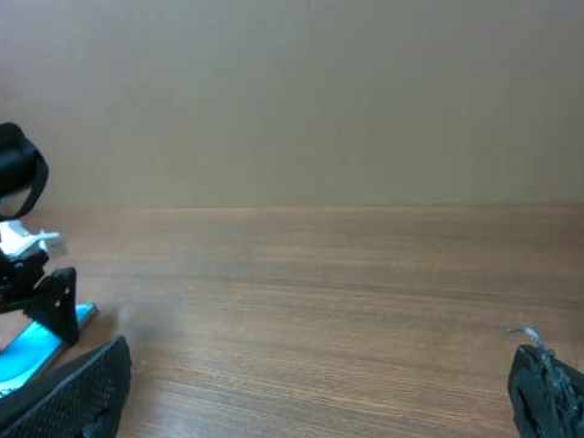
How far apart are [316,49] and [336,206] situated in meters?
0.245

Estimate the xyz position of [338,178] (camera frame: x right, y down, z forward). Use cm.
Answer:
(7.7, -6.6, 63.9)

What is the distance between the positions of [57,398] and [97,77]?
2.477 feet

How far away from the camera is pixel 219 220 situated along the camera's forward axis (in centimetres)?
68.5

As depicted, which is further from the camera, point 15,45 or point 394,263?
point 15,45

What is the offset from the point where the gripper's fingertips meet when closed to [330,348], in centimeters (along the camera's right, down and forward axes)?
(2.9, 8.4, 26.6)

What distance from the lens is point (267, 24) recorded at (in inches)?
22.35

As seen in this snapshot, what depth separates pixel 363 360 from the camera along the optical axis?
339 millimetres

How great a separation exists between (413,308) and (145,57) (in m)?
0.572

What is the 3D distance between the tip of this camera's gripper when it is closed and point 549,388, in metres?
0.049

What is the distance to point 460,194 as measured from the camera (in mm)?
582

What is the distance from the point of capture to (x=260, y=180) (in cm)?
69.1

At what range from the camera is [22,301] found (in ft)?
1.257

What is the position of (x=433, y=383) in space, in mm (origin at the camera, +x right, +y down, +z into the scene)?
(112, 130, 302)

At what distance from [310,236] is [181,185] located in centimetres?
31.1

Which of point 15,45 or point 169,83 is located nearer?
point 169,83

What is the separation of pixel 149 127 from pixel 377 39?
426 mm

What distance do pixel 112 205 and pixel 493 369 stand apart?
2.536 ft

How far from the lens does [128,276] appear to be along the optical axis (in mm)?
562

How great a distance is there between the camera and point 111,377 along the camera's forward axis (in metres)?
0.090

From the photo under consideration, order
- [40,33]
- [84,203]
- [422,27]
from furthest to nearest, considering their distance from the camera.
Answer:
[84,203]
[40,33]
[422,27]

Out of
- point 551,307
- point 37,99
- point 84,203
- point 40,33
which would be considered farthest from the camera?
point 84,203

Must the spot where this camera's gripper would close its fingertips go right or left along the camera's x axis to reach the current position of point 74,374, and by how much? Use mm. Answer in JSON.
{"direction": "left", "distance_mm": 48}

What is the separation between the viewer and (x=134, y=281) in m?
0.544

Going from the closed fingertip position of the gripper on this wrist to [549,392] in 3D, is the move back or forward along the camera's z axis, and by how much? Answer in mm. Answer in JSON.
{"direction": "back", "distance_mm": 20}

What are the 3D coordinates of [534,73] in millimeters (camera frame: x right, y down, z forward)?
(310, -186, 477)

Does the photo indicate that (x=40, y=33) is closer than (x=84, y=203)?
Yes
